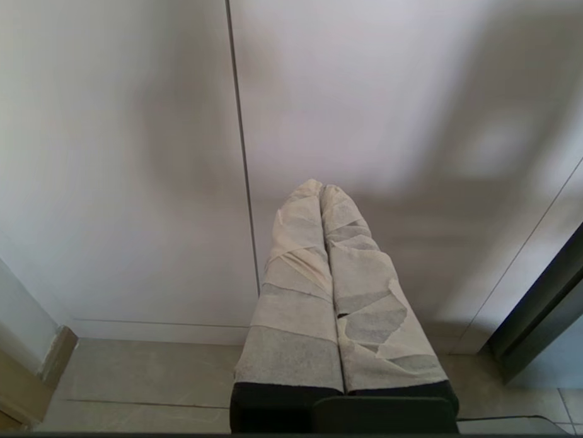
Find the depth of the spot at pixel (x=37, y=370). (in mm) The spot at pixel (x=37, y=370) sits about 935 mm away.
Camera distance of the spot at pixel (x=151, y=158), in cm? Close to 57.0 cm.
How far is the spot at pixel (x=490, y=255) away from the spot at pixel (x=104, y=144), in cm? Estimated: 65.5 cm.
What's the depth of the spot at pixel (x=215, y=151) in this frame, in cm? I'd say 55.5 cm.
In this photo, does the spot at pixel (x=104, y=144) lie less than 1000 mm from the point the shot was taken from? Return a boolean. true
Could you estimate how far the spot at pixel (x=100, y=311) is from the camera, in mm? About 935 mm.
